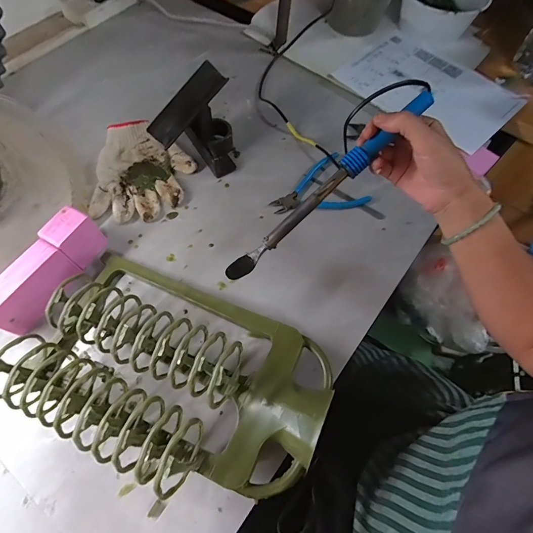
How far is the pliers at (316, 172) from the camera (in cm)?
53.9
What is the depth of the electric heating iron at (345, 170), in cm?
37.8
